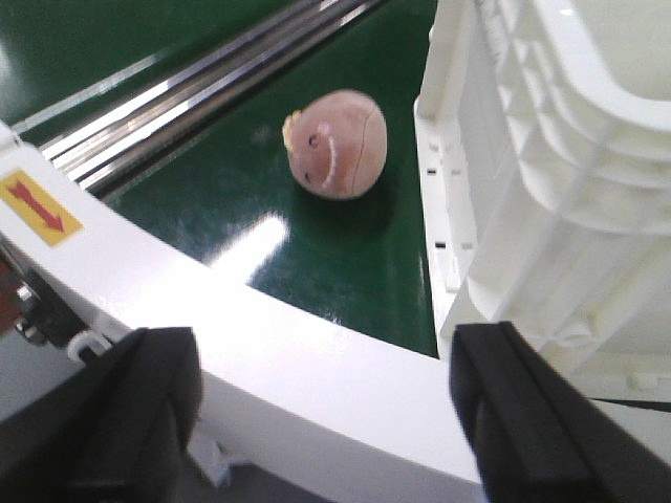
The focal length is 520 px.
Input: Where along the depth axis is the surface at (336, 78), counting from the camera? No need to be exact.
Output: Around 21in
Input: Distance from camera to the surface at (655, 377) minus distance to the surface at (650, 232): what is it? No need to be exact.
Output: Around 5in
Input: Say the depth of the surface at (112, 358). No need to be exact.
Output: Around 4in
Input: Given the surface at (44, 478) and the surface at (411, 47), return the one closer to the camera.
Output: The surface at (44, 478)
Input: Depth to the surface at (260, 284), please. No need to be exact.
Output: Around 15in
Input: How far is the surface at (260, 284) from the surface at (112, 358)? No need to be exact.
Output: Around 12in
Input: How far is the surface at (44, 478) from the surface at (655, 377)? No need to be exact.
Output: Around 14in
